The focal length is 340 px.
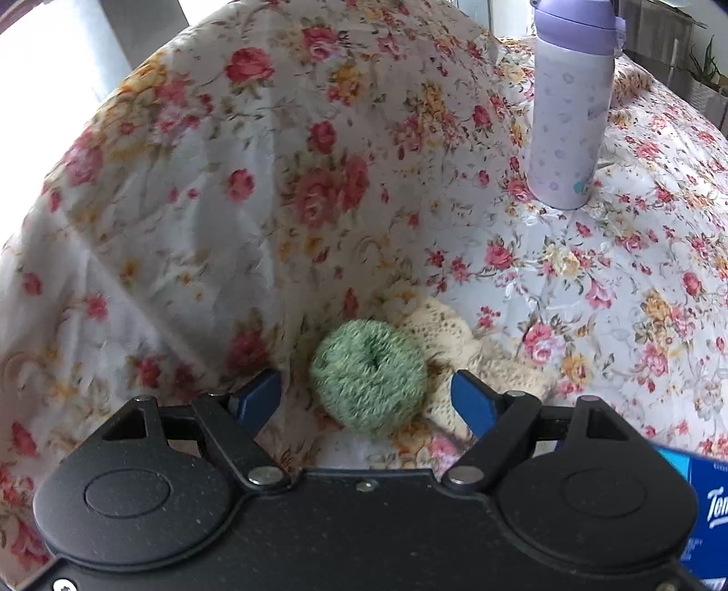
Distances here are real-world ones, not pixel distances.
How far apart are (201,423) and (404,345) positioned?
10.4 cm

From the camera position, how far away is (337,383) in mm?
152

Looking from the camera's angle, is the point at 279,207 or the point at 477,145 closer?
the point at 279,207

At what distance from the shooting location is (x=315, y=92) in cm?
14.7

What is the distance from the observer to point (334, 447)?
186 millimetres

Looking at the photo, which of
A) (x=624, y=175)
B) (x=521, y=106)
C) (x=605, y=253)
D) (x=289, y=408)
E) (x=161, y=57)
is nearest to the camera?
(x=161, y=57)

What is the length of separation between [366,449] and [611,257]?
22.7cm

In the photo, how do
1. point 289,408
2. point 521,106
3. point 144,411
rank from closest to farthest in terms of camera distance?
point 144,411 < point 289,408 < point 521,106

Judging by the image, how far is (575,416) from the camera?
2.99 inches

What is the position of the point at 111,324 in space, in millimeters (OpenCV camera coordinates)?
(-94, 10, 98)

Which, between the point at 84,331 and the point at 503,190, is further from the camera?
the point at 503,190

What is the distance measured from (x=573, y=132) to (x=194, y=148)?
237 mm

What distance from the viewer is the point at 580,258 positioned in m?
0.220

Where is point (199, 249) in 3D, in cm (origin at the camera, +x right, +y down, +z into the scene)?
(-6.5, -1.8, 11.9)

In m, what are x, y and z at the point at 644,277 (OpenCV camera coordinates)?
(0.212, -0.014, 0.197)

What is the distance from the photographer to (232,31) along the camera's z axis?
0.117 meters

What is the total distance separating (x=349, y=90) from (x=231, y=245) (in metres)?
0.107

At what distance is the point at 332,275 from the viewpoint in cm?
17.5

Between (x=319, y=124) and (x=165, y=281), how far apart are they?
0.100m

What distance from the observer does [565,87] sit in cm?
16.5

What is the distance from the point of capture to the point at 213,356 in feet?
0.410

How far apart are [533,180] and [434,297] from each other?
14.5cm
